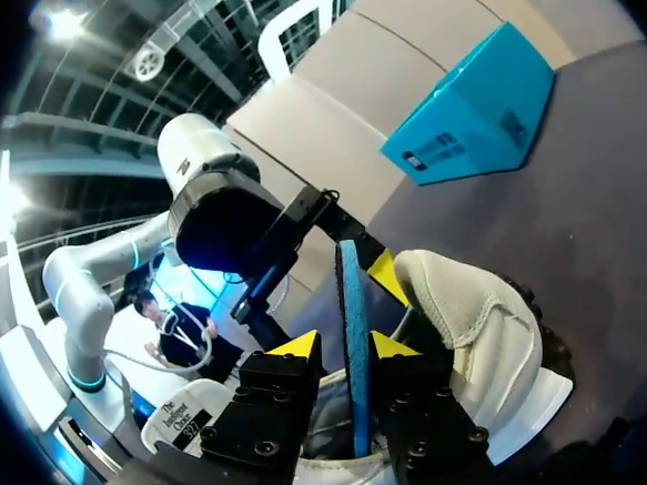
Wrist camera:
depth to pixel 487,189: 0.26 m
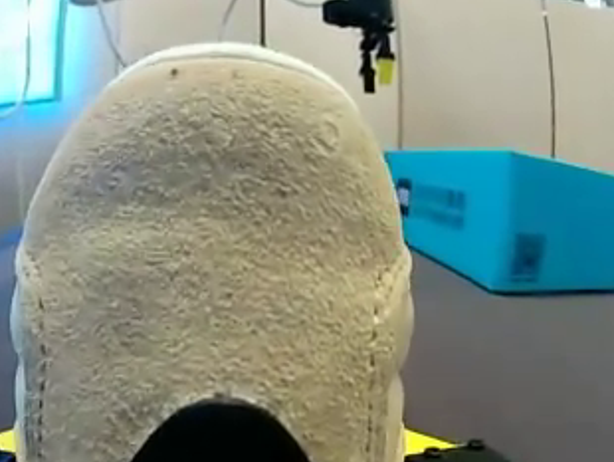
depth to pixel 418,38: 1.85 m
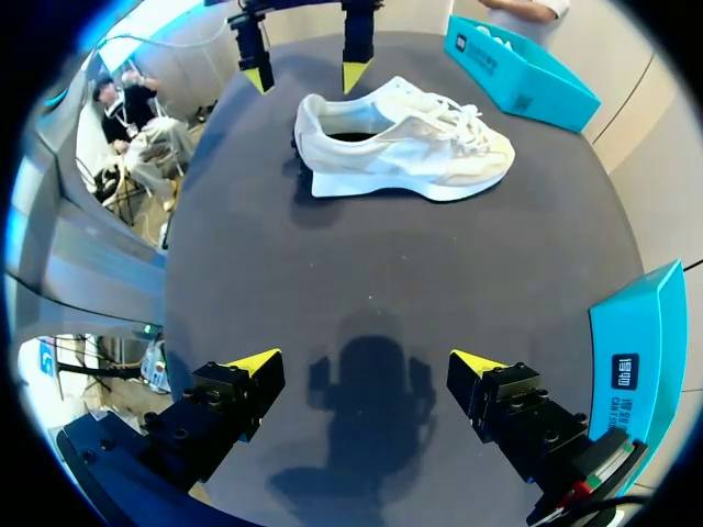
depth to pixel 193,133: 1.45 m
